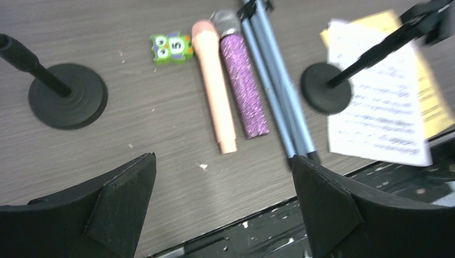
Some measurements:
Q1. Looking at the image, how far left or right of the fingertips is the microphone at [206, 38]? Round it. Tell me briefly.
A1. Looks like 3 centimeters to the left.

Q2. From the wrist camera, does the white printed score sheet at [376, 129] show up left or right of the gripper? Tell me briefly.
A2. For the white printed score sheet, it's right.

Q3. Is the mic at [225, 19] at a distance of less than 60 centimeters from the tips of the gripper fingers? (Y/N)
A3. Y

